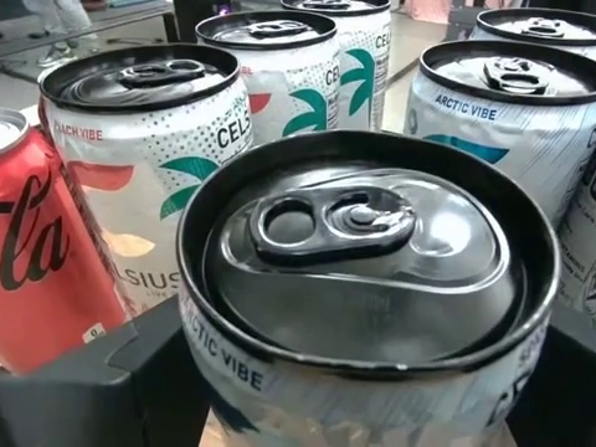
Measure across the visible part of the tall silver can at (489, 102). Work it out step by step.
Physical size: about 5.2 cm
Edge pixels: (420, 70), (591, 150)
Apparent size = sqrt((591 - 420)^2 + (150 - 70)^2) = 189 px
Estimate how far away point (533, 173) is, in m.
0.109
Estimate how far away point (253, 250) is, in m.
0.070
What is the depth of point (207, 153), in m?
0.109
